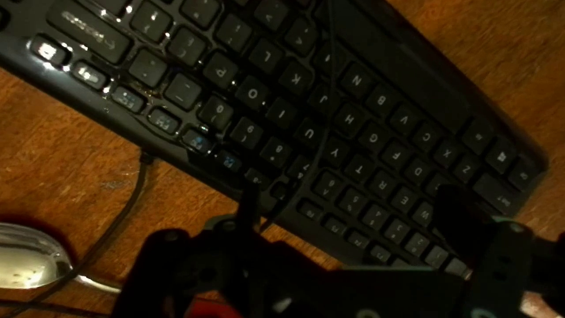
I'm checking: the spoon at pixel (30, 255) further than 30 centimeters from the camera?
no
Where along the depth axis is point (149, 209), counting from the camera, in centimetres? Digits only.
20.0
Check the photo: how much farther is the keyboard at pixel (388, 176) than point (166, 95), in centimetres? Digits only.
3.6
